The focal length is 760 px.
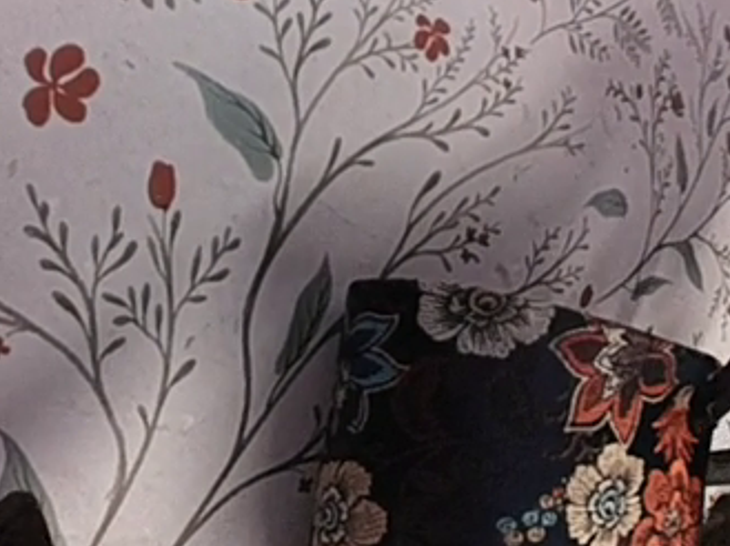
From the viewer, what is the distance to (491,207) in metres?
0.212

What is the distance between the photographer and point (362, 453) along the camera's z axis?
0.469 feet

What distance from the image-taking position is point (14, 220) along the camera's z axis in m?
0.130

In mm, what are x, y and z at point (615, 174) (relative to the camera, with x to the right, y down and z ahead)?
(89, -33, 255)

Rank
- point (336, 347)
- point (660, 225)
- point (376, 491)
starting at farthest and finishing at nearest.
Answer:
point (660, 225)
point (336, 347)
point (376, 491)

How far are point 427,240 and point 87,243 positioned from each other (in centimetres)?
9.0

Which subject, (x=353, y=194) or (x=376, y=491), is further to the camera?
(x=353, y=194)

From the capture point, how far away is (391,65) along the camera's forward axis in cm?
18.8

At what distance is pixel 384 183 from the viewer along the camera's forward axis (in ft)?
0.612

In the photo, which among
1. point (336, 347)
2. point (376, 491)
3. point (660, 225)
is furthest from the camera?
point (660, 225)

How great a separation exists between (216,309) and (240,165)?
0.103ft

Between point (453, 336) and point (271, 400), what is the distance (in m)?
0.048

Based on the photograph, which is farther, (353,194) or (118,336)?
(353,194)

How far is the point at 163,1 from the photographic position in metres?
0.148

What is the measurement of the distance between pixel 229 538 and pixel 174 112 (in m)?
0.092

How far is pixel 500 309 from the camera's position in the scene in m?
0.142

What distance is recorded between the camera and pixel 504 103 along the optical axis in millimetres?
217

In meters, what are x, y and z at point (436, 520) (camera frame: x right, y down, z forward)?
(0.013, 0.045, 0.133)

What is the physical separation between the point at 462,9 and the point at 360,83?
0.047 metres

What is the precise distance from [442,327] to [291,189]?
5.1 cm

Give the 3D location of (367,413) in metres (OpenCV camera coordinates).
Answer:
(0.000, 0.027, 0.144)

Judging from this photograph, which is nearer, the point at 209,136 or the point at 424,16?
the point at 209,136

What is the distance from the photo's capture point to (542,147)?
0.228 m
